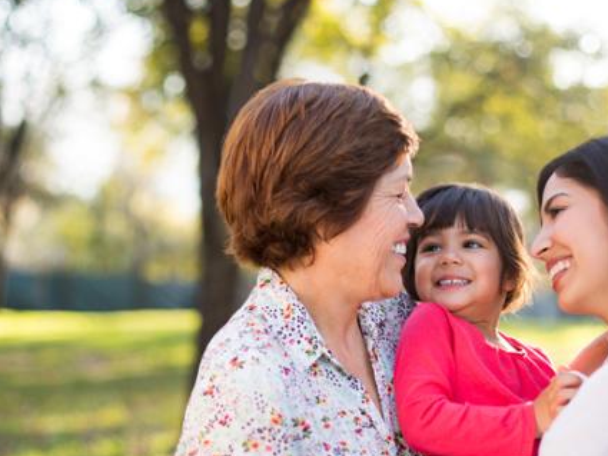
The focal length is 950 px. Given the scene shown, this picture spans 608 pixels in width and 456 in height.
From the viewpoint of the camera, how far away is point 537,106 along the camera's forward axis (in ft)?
54.8

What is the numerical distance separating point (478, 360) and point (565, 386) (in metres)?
0.48

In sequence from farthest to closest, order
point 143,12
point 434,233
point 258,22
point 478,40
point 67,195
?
point 67,195 > point 478,40 > point 143,12 > point 258,22 > point 434,233

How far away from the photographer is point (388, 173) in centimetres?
255

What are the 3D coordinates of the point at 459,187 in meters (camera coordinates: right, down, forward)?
(0.50, -0.13, 3.02)

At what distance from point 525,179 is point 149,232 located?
36.2 meters

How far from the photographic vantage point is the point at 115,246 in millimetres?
52263

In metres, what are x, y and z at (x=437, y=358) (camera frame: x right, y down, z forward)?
(0.37, 0.36, 2.61)

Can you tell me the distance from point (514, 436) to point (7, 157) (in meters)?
19.1

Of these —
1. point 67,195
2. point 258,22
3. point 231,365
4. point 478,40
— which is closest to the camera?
point 231,365

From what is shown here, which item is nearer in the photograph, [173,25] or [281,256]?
[281,256]

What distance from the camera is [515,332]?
30.0 metres

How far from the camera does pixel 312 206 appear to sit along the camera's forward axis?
248cm

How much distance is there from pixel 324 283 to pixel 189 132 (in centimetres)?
1734

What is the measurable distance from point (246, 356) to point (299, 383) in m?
0.17

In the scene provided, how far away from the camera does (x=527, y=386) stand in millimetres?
2843

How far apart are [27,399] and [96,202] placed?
3957cm

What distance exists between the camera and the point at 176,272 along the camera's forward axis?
5322 centimetres

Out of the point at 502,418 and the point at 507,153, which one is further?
the point at 507,153

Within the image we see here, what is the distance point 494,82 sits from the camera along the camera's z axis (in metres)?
17.5

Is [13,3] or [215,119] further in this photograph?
[13,3]

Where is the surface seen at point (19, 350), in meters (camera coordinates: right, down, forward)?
(-6.34, 2.74, 21.14)

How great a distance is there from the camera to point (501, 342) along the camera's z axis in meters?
3.01
